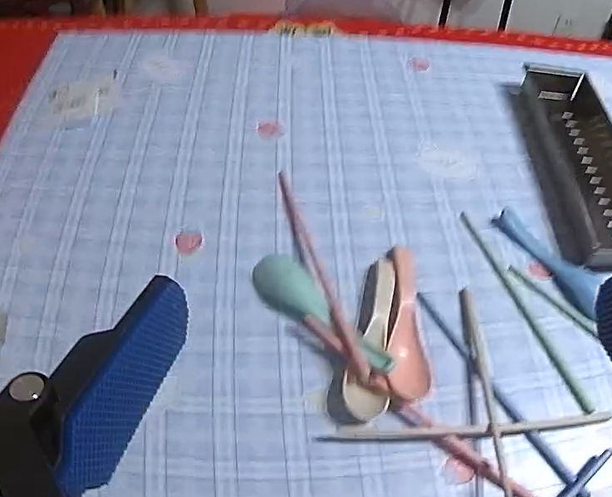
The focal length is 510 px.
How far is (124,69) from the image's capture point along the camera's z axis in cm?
58.5

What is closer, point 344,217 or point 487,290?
point 487,290

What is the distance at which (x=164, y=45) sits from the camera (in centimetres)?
61.6

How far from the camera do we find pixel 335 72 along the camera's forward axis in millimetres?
601

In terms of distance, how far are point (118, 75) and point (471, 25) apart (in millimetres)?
1230

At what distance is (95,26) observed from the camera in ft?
2.08

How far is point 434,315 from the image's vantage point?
42.5 centimetres

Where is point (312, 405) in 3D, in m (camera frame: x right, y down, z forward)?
(0.002, 0.120, 0.379)

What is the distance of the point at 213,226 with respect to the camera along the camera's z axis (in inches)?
18.36

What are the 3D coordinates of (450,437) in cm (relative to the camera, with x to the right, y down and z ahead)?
(10.1, 14.6, 35.8)

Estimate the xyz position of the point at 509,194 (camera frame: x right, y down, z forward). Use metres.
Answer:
(0.211, -0.052, 0.502)

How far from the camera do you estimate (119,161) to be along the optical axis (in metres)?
0.50

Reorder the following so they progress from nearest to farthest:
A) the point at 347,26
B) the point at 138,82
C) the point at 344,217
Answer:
the point at 344,217
the point at 138,82
the point at 347,26

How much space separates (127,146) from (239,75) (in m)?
0.17

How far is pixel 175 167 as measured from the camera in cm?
50.4

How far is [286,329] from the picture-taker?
1.358ft

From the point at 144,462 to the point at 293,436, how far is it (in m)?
0.11

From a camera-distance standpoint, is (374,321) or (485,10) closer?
(374,321)

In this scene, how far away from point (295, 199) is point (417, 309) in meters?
0.16

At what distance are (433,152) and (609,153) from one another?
0.731ft

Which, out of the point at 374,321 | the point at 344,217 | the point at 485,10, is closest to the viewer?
the point at 374,321

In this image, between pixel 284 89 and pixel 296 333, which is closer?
pixel 296 333

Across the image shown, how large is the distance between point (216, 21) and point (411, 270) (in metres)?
0.45
